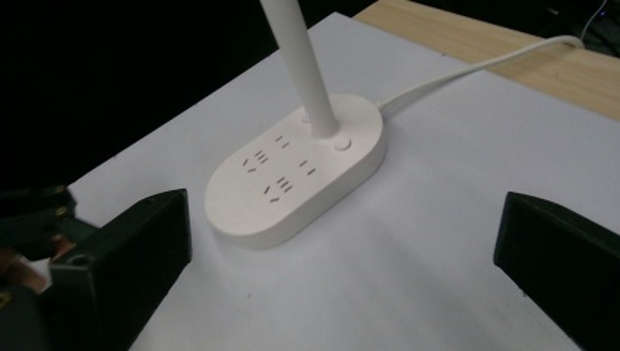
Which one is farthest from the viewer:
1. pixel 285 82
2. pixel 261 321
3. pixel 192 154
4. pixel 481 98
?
pixel 285 82

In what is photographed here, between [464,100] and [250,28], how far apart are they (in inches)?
14.00

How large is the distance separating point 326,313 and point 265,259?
7.0 cm

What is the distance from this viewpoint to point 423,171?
0.272 metres

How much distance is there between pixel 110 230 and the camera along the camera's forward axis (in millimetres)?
73

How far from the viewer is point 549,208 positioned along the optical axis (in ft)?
0.258

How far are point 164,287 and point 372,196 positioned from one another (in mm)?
212

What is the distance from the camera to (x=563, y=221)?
0.073 m

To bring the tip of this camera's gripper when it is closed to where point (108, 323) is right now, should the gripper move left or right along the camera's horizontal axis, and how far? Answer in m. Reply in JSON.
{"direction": "left", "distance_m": 0.048}

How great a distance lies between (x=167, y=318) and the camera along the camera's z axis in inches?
10.27

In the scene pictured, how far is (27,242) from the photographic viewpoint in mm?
224

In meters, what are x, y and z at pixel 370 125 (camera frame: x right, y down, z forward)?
(0.055, -0.046, 0.281)

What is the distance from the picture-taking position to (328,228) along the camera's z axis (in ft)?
0.873

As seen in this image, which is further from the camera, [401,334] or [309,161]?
[309,161]

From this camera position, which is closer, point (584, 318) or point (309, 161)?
point (584, 318)

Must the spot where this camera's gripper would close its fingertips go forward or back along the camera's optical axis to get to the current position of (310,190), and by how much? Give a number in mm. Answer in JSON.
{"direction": "forward", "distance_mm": 145}

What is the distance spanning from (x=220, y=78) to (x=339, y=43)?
0.205 metres

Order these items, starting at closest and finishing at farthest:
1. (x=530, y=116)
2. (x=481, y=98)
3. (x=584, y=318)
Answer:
(x=584, y=318), (x=530, y=116), (x=481, y=98)

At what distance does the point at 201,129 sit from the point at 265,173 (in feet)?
0.545

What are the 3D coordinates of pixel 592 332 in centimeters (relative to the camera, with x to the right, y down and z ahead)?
(6.0, 3.3, 6.7)

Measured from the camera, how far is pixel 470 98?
30.4 cm

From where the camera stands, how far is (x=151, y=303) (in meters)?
0.075

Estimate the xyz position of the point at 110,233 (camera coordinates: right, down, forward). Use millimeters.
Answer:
(-45, 13, 71)

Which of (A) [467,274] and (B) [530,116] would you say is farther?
(B) [530,116]

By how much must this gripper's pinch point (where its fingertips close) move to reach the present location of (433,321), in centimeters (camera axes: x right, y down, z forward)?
(7.1, 8.5, 9.0)

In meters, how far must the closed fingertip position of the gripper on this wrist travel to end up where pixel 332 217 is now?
0.161

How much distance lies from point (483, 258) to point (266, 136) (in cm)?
21.0
